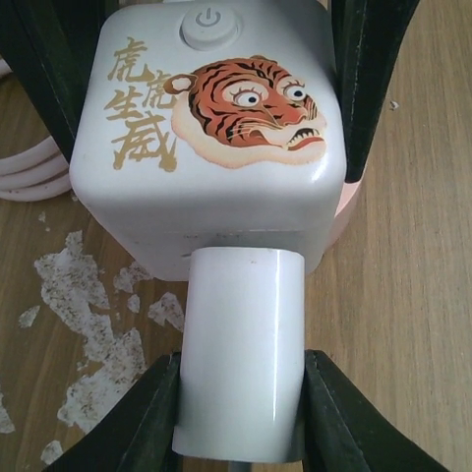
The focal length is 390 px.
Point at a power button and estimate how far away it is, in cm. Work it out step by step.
Position in the image: (209, 25)
Opposite edges: (182, 27), (237, 27)
Size in the image = 237 - 182 = 55 px
Real size ≈ 1.2 cm
Distance from the camera = focal length · real size / size in the image = 390 · 1.2 / 55 = 8.5 cm
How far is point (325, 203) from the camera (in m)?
0.07
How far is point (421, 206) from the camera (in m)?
0.16
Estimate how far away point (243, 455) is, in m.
0.07
